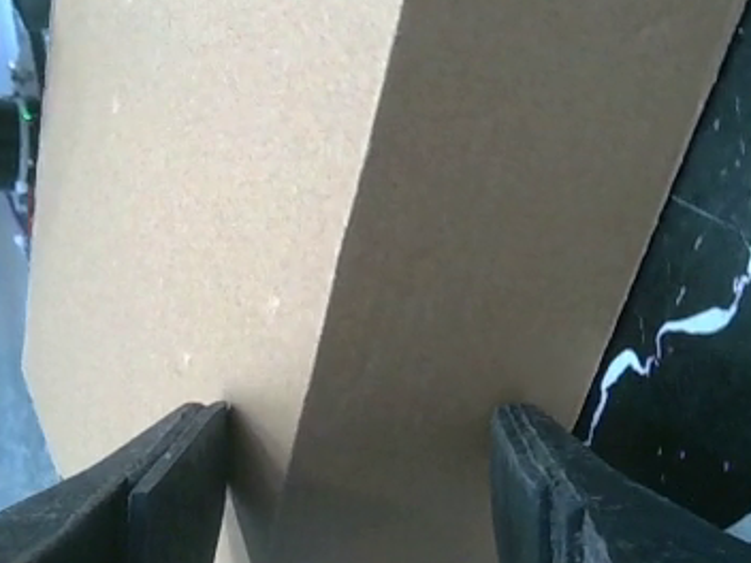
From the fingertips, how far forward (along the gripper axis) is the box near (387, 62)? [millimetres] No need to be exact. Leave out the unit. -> 13
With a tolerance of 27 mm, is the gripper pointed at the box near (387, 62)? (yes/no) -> no
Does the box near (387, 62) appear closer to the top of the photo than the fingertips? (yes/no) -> yes
